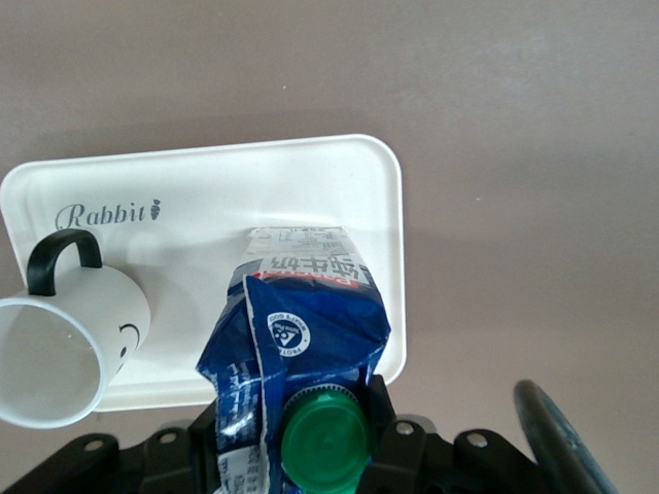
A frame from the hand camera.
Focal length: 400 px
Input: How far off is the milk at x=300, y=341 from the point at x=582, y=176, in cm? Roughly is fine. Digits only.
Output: 29
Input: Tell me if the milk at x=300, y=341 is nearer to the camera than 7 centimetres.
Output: nope
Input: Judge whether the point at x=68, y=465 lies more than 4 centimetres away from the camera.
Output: yep
